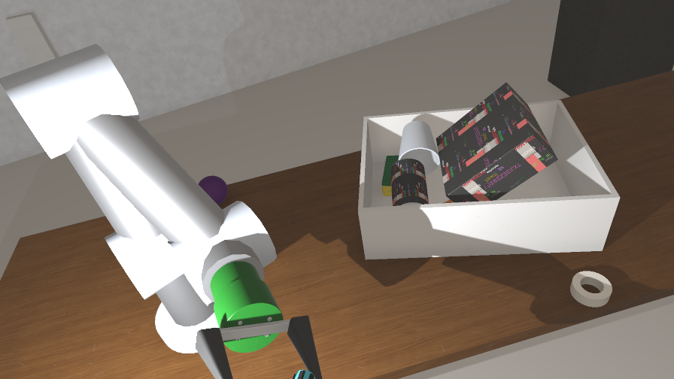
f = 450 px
What is the depth value of the cup at (420, 140)? 33.8 inches.
Distance between the box at (493, 149) and the point at (385, 201) please 10.3 inches.
the depth at the box at (493, 149)? 29.0 inches.
depth of the ball at (214, 188) relative to the point at (599, 226), how much more 9.3 inches.
Roughly how far is the ball at (214, 188) from the cup at (420, 140) in the actual scene? 17.4 inches.
camera to the point at (351, 128) distance pls 116.1 inches.
Which of the two, the point at (40, 234) or the point at (552, 201), is further from the camera? The point at (40, 234).
